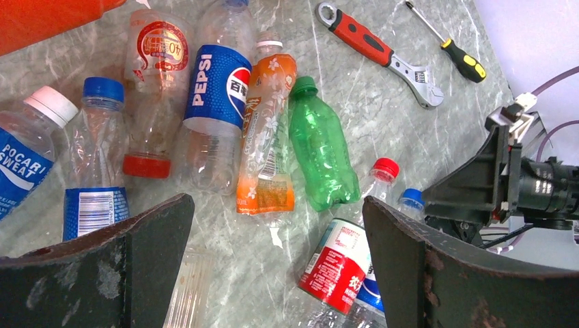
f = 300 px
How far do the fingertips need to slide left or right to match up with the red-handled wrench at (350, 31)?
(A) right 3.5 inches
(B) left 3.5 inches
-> (A)
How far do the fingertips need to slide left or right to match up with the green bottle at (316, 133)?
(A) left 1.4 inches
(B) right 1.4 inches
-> (B)
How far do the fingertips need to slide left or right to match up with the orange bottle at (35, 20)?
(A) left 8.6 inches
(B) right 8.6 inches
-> (A)
